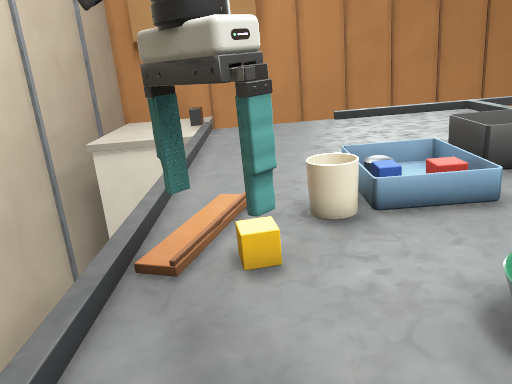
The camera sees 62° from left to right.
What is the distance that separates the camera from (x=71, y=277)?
226.1 centimetres

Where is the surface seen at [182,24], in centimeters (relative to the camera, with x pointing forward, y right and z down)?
(32.6, -5.6, -12.8)

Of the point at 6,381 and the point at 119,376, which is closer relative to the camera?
the point at 6,381

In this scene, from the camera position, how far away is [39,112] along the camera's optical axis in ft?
6.66

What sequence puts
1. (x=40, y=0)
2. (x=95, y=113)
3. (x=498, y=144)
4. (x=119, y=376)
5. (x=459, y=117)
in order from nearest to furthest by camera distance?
(x=119, y=376)
(x=498, y=144)
(x=459, y=117)
(x=40, y=0)
(x=95, y=113)

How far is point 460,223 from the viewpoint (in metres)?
0.60

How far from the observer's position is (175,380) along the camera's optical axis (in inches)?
13.59

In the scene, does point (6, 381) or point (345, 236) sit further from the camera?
point (345, 236)

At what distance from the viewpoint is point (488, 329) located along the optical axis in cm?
37.3

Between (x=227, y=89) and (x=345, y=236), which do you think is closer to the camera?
(x=345, y=236)

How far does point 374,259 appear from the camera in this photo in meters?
0.52

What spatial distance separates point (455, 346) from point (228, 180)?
2.045 feet

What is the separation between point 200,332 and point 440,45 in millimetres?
3358

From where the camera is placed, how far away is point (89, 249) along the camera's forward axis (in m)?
2.52

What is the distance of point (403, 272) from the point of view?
0.48m

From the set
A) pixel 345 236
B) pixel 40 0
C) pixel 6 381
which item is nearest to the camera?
pixel 6 381

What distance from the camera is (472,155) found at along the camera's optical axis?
736 mm

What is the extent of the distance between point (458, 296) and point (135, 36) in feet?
10.17

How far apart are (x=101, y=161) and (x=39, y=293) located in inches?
26.20

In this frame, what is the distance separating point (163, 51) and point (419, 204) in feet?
1.55

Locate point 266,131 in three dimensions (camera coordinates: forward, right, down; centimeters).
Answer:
(33.2, 0.8, -4.7)

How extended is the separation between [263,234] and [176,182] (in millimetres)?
131

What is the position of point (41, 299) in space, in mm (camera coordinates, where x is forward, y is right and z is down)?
(1953, -984, 493)
